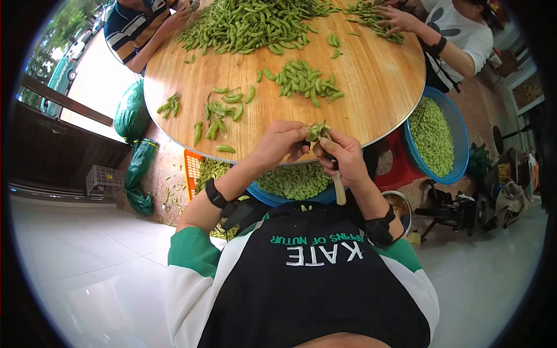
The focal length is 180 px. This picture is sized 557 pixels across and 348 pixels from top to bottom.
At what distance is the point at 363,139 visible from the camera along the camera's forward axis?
0.394 m

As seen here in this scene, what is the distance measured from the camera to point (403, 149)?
2.133ft

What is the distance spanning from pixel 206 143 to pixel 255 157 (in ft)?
0.679

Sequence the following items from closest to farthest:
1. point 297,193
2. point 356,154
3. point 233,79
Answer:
1. point 356,154
2. point 233,79
3. point 297,193

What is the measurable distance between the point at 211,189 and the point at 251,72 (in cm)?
33.5

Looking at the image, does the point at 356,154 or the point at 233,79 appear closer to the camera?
the point at 356,154

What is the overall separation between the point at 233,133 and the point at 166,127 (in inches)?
9.12

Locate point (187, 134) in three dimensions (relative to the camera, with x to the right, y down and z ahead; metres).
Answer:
(-0.258, -0.093, 0.433)

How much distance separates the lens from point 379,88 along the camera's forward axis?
40.9cm

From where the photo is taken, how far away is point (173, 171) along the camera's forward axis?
1273 mm

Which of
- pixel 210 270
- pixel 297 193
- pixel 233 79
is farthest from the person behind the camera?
pixel 297 193

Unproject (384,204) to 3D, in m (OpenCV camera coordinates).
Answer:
(0.210, 0.075, 0.317)

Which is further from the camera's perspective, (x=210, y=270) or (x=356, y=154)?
(x=356, y=154)

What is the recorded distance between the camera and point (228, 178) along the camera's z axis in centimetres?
30.6

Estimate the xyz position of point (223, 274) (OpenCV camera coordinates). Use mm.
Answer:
(-71, 131, 184)

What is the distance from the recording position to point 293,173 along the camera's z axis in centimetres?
60.3

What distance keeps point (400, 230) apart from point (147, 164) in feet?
5.794

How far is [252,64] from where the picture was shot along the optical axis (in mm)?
448

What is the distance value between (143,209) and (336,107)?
5.020 feet

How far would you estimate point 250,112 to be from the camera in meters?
0.428

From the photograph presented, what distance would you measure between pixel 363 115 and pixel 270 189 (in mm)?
365

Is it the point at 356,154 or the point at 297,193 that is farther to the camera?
the point at 297,193

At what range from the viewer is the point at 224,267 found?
0.197 meters
